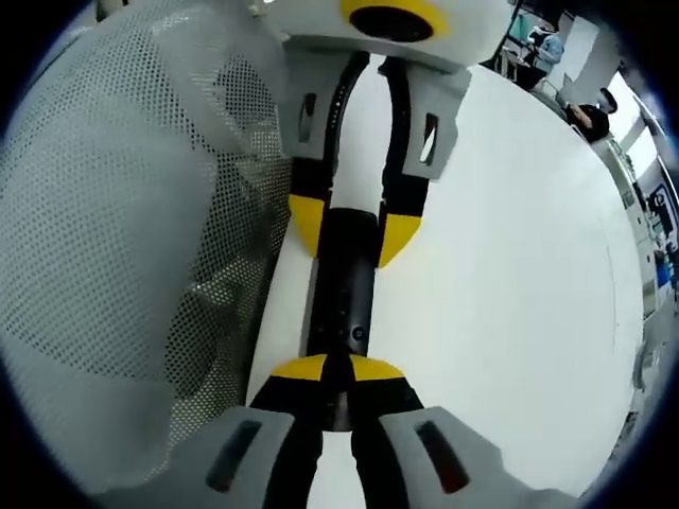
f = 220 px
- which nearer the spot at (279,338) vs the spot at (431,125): The spot at (431,125)
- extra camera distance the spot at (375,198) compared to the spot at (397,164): 75 mm
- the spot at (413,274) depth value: 159 mm
